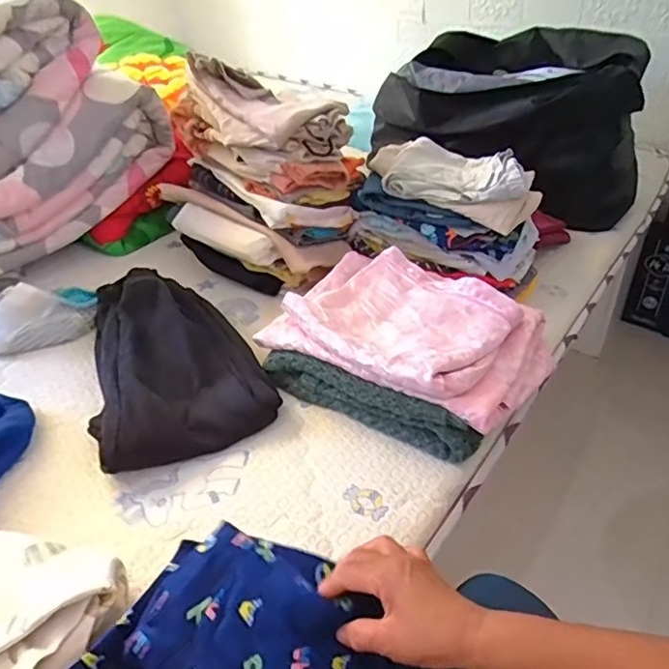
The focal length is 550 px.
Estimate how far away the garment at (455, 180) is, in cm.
87.9
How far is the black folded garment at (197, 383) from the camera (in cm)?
69.2
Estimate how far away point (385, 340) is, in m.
0.686
